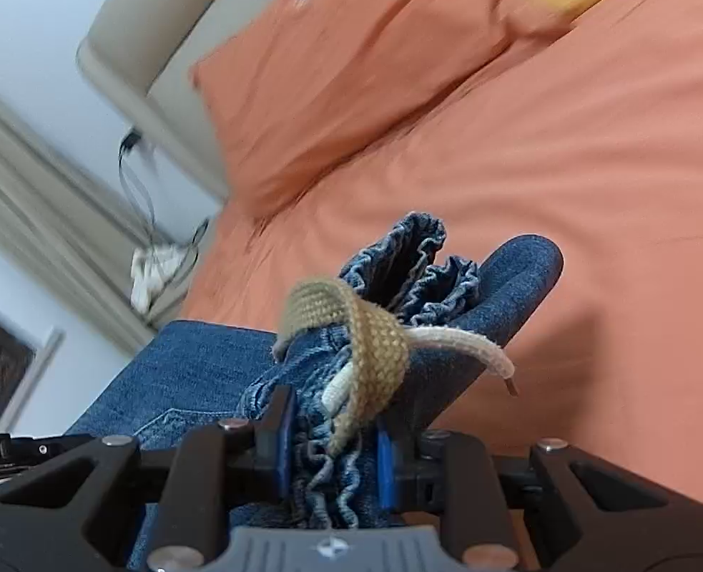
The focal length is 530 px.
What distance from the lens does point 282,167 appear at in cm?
88.7

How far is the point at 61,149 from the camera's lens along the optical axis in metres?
1.577

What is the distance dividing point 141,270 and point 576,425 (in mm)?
1571

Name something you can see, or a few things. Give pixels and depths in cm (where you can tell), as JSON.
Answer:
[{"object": "drawstring", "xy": [370, 346]}, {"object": "gathered elastic waistband", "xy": [333, 483], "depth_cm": 11.5}]

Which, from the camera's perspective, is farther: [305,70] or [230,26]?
[230,26]

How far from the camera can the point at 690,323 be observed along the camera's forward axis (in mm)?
242

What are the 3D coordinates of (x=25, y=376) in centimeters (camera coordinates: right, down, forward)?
(-100.0, 27.9, 140.2)

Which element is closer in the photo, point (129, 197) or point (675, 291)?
point (675, 291)

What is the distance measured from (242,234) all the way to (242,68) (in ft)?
1.136

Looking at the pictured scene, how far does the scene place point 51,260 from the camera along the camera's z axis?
1.461 m

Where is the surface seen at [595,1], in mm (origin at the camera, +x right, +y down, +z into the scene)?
(300, -347, 538)

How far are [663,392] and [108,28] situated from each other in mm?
1385

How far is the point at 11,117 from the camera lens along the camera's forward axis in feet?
4.878

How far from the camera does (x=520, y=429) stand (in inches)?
11.66

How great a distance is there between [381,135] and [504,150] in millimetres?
311

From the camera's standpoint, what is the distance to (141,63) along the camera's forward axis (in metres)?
1.199

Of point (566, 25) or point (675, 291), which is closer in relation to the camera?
point (675, 291)

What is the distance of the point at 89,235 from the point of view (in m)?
1.589
